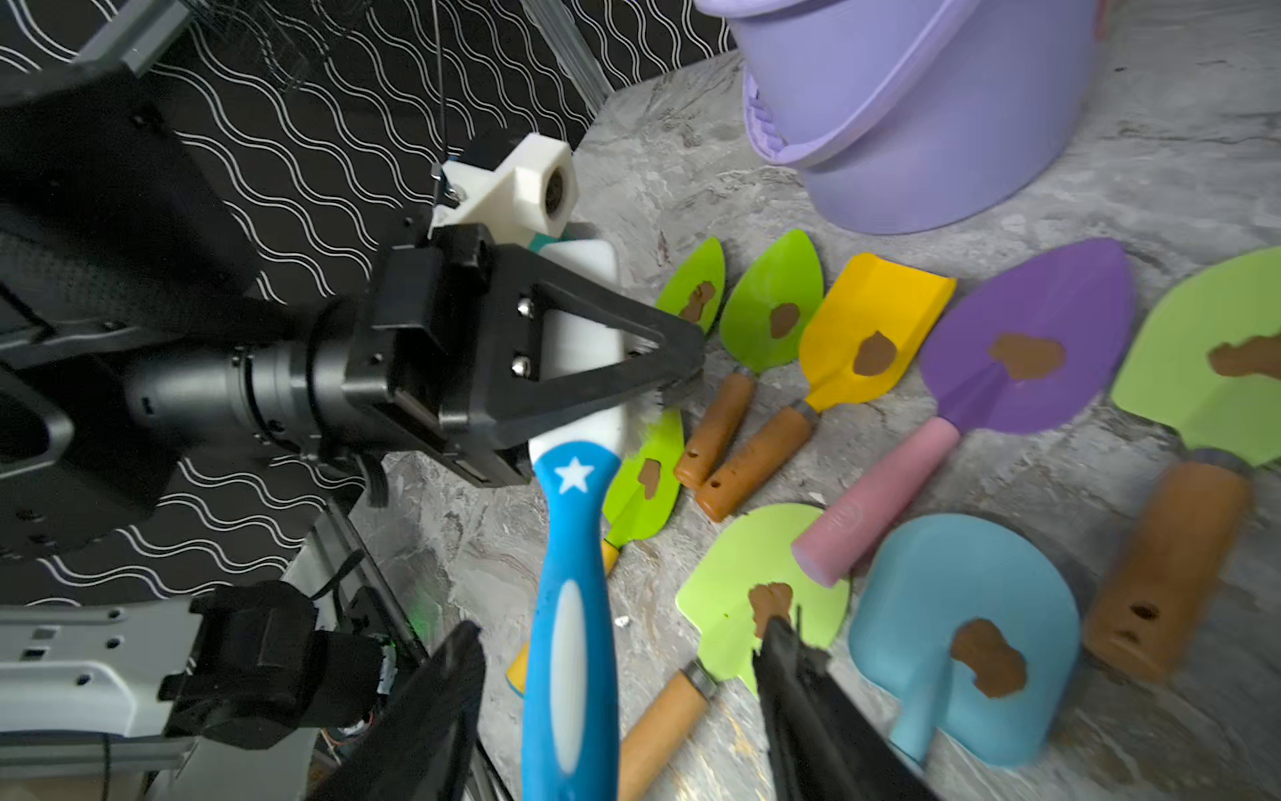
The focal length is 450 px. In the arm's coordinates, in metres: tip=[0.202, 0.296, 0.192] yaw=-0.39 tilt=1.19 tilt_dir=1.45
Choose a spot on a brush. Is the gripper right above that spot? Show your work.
Brush: pixel (576, 591)
Spot straight below the gripper: (830, 709)
Error right in the image ~ -0.017 m
Error up in the image ~ 0.013 m
Image right, in the arm's axes = (cos(yaw), sin(yaw)) = (cos(-0.39), sin(-0.39)) = (0.925, -0.380)
Image up, in the arm's axes = (-sin(yaw), cos(yaw)) = (0.380, 0.925)
Move = error right * image right + error up * image up = -0.017 * (0.925, -0.380) + 0.013 * (0.380, 0.925) = (-0.011, 0.018) m
New position = tip + move = (0.202, 0.296) + (-0.011, 0.018) = (0.191, 0.314) m
Distance to move = sqrt((-0.011)**2 + 0.018**2) = 0.021 m
Lined up (within 0.02 m)? 0.021 >= 0.02, so no
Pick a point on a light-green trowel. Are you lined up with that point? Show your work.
Light-green trowel: pixel (728, 584)
Spot straight below the gripper: (830, 709)
Error right in the image ~ -0.040 m
Error up in the image ~ 0.057 m
Image right, in the arm's axes = (cos(yaw), sin(yaw)) = (cos(-0.39), sin(-0.39)) = (0.925, -0.380)
Image up, in the arm's axes = (-sin(yaw), cos(yaw)) = (0.380, 0.925)
Move = error right * image right + error up * image up = -0.040 * (0.925, -0.380) + 0.057 * (0.380, 0.925) = (-0.015, 0.068) m
New position = tip + move = (0.202, 0.296) + (-0.015, 0.068) = (0.187, 0.364) m
Distance to move = sqrt((-0.015)**2 + 0.068**2) = 0.070 m
Lined up (within 0.02 m)? 0.070 >= 0.02, so no
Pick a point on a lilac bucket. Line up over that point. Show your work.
Lilac bucket: pixel (936, 140)
Spot straight below the gripper: (830, 709)
Error right in the image ~ 0.133 m
Error up in the image ~ 0.227 m
Image right, in the arm's axes = (cos(yaw), sin(yaw)) = (cos(-0.39), sin(-0.39)) = (0.925, -0.380)
Image up, in the arm's axes = (-sin(yaw), cos(yaw)) = (0.380, 0.925)
Move = error right * image right + error up * image up = 0.133 * (0.925, -0.380) + 0.227 * (0.380, 0.925) = (0.209, 0.159) m
New position = tip + move = (0.202, 0.296) + (0.209, 0.159) = (0.411, 0.455) m
Distance to move = sqrt(0.209**2 + 0.159**2) = 0.263 m
Lined up already (within 0.02 m)? 0.263 >= 0.02, so no
